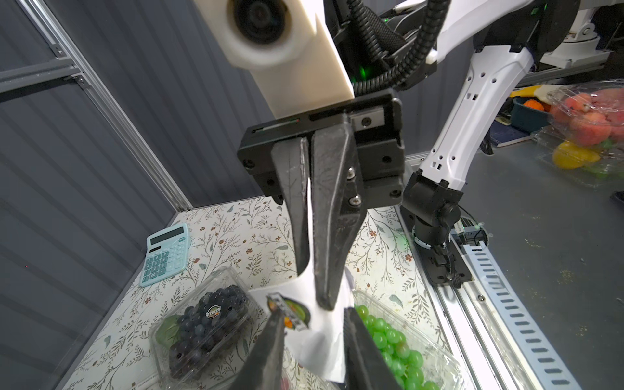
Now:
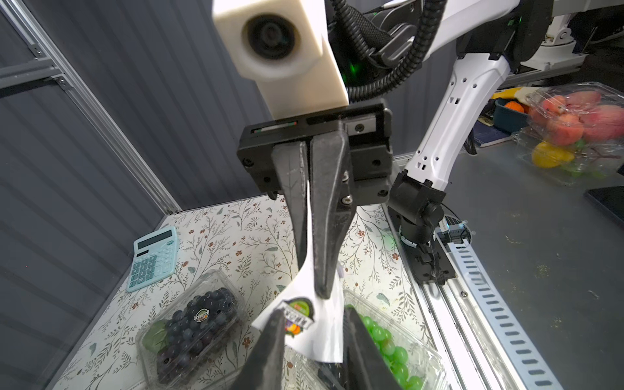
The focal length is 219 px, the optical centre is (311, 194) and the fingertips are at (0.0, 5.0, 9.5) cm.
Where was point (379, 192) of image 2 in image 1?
[391, 193]
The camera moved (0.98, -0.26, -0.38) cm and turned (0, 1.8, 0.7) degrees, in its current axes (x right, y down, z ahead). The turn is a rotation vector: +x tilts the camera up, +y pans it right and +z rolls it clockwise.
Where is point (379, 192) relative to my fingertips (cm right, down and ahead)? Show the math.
In image 1: (391, 193)
Lens distortion: small
Without the rotation = (391, 193) rotated by (0, -1.8, -0.7) degrees = (383, 192)
Parallax in x = 383 - 379 = 4 px, too small to triangulate
Depth ≈ 16.5 cm
Right of the camera = (x - centre x) * depth / focal length = (379 - 311) * 16.5 / 219 = 5.1 cm
Down from the camera = (y - centre y) * depth / focal length = (192 - 194) * 16.5 / 219 = -0.2 cm
Offset = (right, down, depth) - fingertips = (5.1, -0.2, 16.5) - (0.0, 5.0, 9.5) = (5.1, -5.2, 7.0) cm
Is that point where the fingertips would close? no
